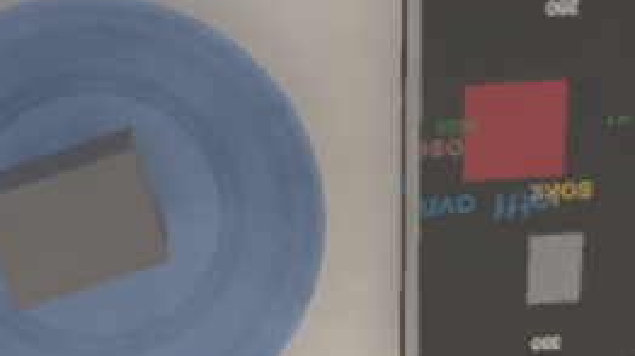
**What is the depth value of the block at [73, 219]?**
About 32.2 cm

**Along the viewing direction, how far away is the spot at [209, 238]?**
About 37.3 cm

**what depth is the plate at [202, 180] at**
About 36.7 cm

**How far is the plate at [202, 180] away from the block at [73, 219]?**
About 5.9 cm

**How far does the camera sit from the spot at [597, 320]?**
About 37.7 cm

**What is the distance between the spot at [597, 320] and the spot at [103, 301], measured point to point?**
About 17.2 cm

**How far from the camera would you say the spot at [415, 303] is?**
About 37.7 cm

